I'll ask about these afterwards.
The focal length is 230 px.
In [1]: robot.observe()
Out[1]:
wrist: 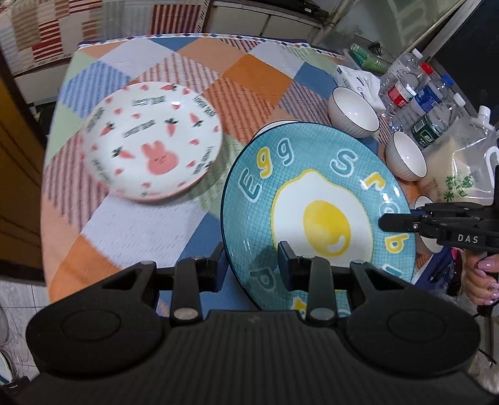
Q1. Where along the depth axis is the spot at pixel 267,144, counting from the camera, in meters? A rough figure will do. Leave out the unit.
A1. 0.18

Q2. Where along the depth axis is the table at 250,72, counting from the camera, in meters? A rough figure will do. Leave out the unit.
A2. 0.44

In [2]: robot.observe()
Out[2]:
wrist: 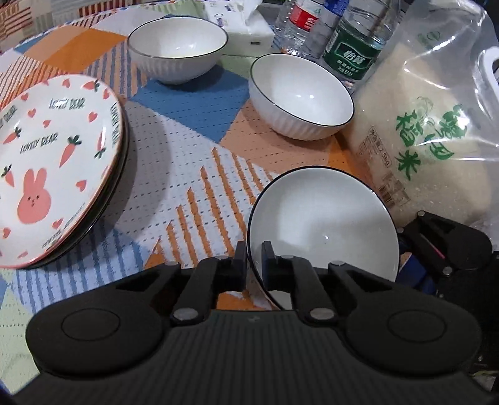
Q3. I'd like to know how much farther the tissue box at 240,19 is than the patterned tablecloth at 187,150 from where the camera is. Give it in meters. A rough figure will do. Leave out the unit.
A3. 0.05

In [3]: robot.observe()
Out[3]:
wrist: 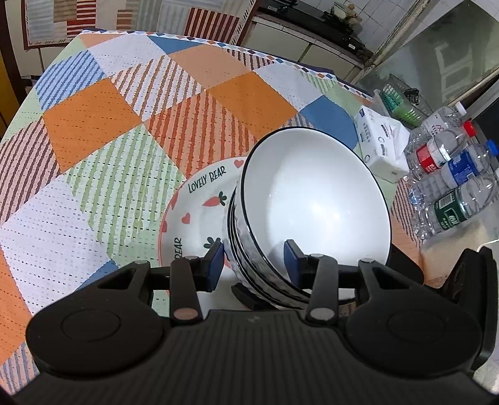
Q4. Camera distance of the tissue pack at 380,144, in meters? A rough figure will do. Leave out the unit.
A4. 0.37

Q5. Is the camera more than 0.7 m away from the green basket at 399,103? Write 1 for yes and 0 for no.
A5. 0

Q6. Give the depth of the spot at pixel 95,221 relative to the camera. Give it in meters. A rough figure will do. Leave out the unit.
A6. 0.20

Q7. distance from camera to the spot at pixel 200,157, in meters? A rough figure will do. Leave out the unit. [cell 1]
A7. 0.30

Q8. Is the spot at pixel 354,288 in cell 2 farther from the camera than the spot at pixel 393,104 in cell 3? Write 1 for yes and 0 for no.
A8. 0

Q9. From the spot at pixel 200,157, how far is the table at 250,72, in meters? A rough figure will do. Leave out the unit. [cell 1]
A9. 0.26

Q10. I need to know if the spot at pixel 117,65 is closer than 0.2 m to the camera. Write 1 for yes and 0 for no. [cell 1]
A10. 0

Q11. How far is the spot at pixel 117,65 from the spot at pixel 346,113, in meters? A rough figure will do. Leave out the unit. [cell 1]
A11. 0.49

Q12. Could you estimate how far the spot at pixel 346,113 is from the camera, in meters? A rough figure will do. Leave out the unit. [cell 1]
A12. 0.45

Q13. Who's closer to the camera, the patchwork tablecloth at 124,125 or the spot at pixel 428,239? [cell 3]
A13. patchwork tablecloth at 124,125

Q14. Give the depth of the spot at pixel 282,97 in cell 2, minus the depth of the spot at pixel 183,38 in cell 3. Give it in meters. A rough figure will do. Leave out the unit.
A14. -0.13

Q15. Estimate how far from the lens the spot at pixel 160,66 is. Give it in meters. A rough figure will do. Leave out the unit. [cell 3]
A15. 0.33

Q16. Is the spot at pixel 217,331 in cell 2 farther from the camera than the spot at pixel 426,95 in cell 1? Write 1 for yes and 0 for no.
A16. 0

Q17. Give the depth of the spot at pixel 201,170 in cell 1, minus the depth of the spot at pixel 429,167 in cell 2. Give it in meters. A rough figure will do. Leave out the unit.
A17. 0.13

